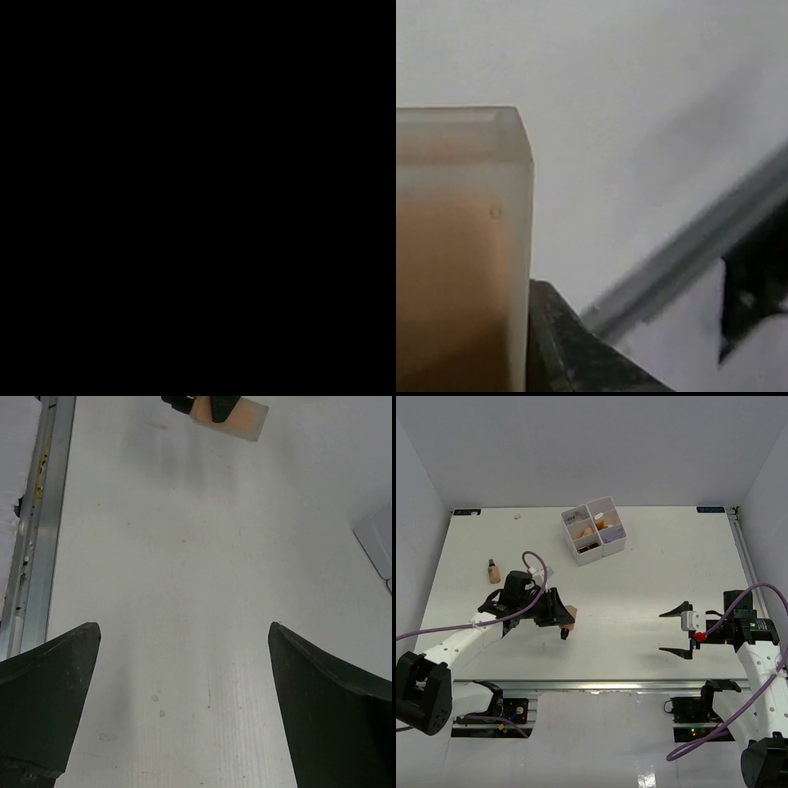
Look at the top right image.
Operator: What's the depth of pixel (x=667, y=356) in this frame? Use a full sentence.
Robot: As far as I can tell, pixel (x=667, y=356) is 0.463 metres from the camera.
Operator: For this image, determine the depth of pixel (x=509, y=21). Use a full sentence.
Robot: The image puts pixel (x=509, y=21) at a depth of 0.289 metres.
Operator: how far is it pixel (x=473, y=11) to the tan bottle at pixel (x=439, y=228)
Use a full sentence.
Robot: In the real scene, pixel (x=473, y=11) and the tan bottle at pixel (x=439, y=228) are separated by 0.181 metres, point to point.
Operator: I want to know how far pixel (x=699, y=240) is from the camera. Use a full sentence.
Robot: The z-distance from the camera to pixel (x=699, y=240) is 0.468 metres.
